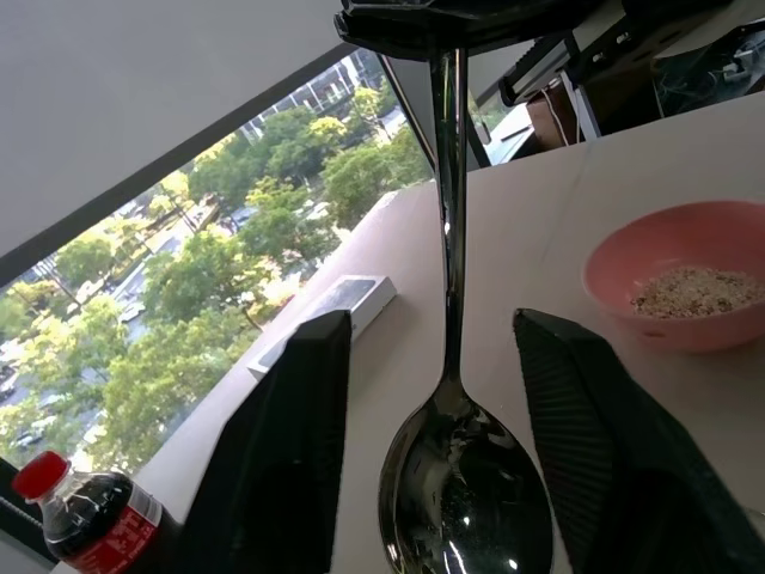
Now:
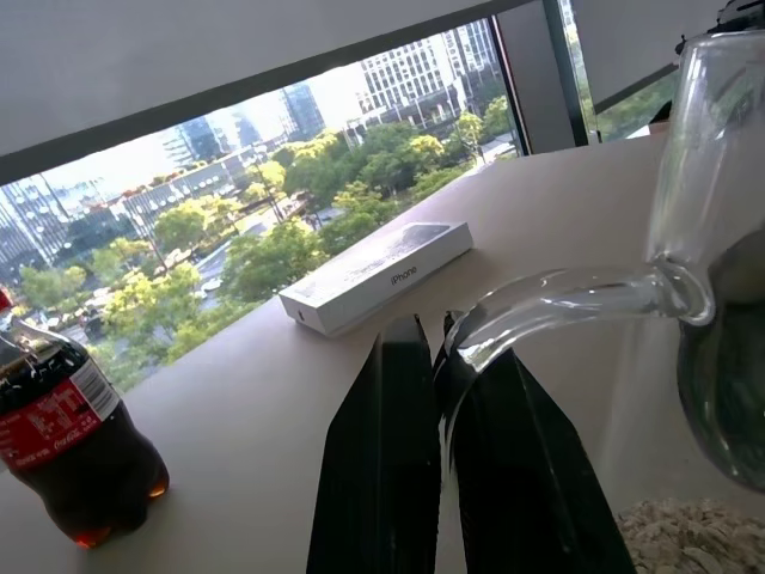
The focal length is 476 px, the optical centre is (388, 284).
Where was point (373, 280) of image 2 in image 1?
hidden
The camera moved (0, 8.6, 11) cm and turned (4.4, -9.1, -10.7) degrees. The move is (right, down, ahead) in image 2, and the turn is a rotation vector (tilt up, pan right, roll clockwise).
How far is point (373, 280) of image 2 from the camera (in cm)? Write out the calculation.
Match in image 1: hidden, so can't triangulate
Depth by eye ≈ 41.0 cm
